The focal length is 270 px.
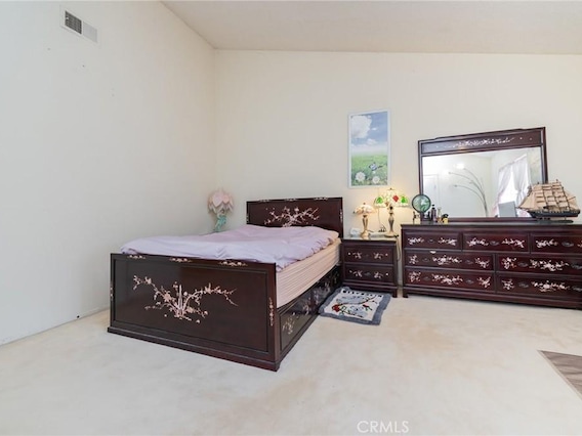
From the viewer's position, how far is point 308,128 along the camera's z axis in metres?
4.17

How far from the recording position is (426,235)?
309 centimetres

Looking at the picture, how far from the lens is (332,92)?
4.04 metres

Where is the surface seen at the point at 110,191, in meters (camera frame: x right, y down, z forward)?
(-1.92, -0.28, 2.90)

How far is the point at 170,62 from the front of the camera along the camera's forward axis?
12.2 feet

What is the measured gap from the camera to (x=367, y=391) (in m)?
1.50

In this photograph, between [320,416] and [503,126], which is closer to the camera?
[320,416]

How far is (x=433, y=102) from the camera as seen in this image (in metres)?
3.56

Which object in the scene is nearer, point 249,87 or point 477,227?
point 477,227

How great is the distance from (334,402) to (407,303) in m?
1.88

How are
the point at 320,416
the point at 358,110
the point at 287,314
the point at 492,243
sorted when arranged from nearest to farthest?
1. the point at 320,416
2. the point at 287,314
3. the point at 492,243
4. the point at 358,110

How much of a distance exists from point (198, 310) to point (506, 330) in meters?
2.47

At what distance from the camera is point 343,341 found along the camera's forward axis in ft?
6.91

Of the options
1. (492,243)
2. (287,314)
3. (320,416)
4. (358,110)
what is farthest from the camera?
(358,110)

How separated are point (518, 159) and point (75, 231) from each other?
4804 millimetres

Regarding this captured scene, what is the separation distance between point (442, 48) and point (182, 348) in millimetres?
4269

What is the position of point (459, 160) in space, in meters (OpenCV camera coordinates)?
(2.10, -0.72, 3.44)

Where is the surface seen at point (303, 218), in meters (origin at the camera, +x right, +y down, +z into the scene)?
(0.19, 0.01, 4.08)

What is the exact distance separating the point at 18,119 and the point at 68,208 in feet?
2.57

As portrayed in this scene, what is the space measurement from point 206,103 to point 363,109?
8.16 ft

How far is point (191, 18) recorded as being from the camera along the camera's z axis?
12.4 feet

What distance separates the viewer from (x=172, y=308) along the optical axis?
2.07 m

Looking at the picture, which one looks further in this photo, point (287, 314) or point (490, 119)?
point (490, 119)
